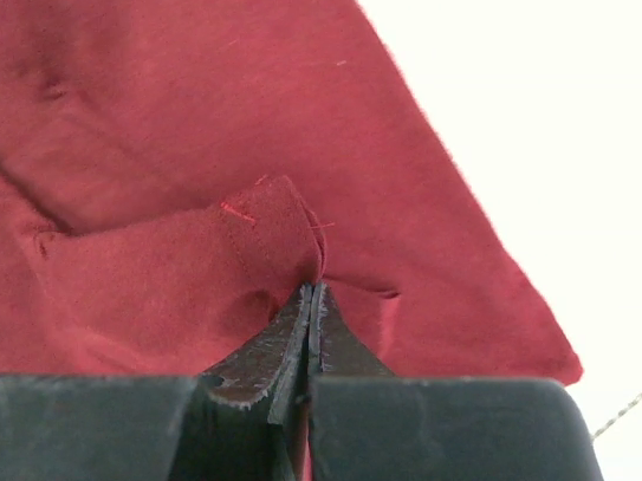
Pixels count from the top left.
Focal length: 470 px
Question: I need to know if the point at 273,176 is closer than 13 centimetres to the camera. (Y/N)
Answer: N

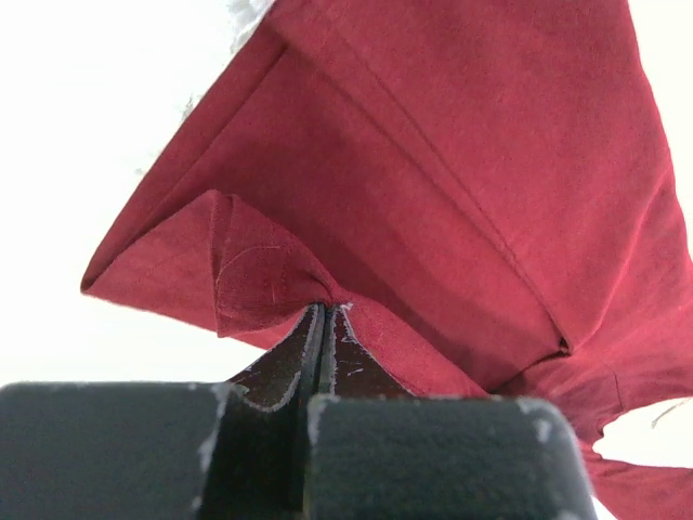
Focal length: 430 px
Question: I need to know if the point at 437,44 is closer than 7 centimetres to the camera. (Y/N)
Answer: N

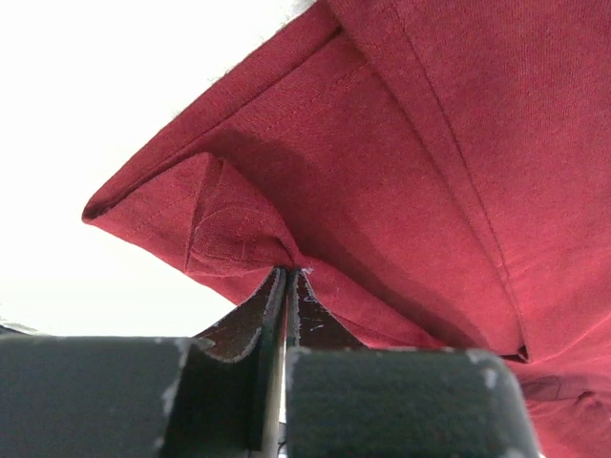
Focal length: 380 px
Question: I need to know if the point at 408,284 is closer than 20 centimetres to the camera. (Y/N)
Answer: N

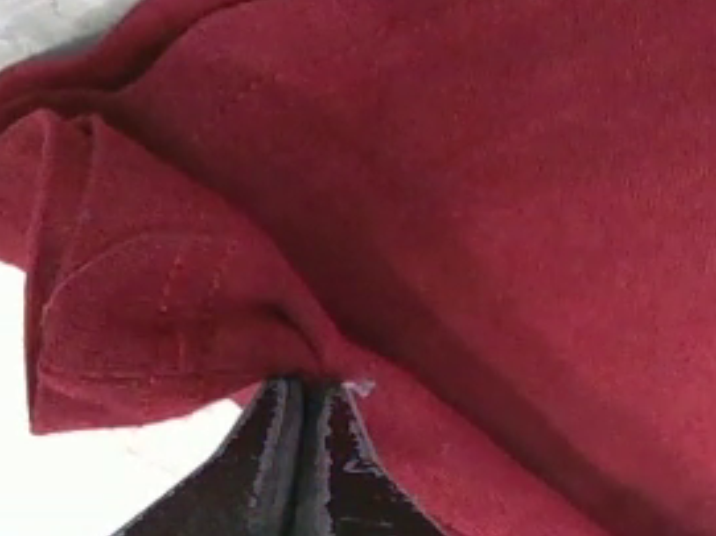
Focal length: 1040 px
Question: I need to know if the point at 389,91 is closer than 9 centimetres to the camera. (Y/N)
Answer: N

